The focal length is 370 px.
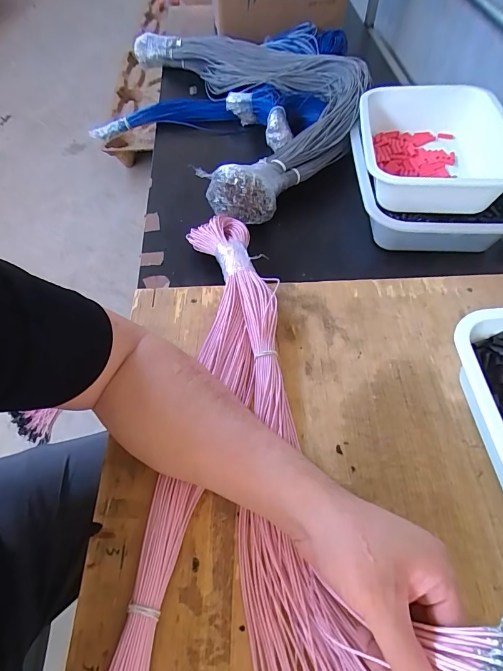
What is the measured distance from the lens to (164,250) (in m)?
0.603

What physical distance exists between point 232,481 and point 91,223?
1574 millimetres

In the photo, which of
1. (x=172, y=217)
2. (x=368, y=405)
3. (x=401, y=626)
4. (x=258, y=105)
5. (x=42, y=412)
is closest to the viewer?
(x=401, y=626)

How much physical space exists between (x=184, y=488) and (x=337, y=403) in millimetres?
185

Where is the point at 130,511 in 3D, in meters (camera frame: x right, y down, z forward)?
(-0.118, 0.172, 0.366)

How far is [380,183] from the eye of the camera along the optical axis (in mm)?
515

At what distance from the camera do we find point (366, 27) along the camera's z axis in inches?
46.02

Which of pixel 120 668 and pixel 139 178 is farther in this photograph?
pixel 139 178

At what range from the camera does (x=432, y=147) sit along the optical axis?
0.650m

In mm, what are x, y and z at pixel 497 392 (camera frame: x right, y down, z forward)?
(239, 55, 371)

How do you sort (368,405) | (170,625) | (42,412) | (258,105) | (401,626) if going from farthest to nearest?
(42,412), (258,105), (368,405), (170,625), (401,626)

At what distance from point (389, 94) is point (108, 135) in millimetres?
582

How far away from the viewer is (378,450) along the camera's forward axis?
392 mm

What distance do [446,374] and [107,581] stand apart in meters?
0.404

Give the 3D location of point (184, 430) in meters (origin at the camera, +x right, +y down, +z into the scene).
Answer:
(-0.058, 0.082, 0.322)

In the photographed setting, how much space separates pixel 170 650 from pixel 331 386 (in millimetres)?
279

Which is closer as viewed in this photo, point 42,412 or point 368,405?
point 368,405

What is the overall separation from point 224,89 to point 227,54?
8.0cm

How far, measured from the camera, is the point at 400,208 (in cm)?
55.2

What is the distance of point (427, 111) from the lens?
2.274 ft

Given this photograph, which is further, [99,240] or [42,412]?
[99,240]

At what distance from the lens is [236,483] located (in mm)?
311

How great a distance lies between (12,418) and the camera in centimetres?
108.7
